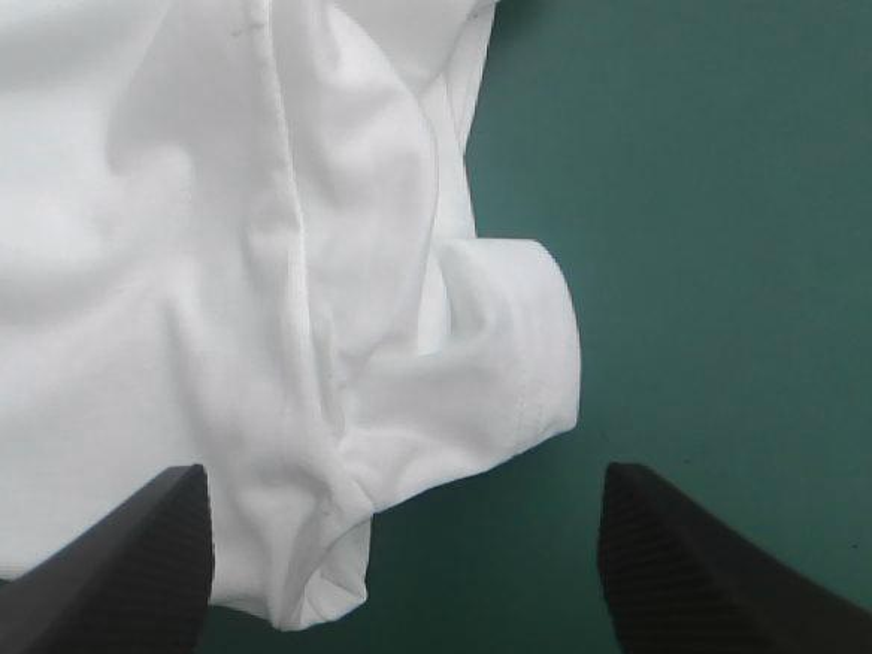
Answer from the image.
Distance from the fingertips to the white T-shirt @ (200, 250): 115 millimeters.
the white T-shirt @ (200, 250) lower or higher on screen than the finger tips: Higher.
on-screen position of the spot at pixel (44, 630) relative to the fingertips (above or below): Below.
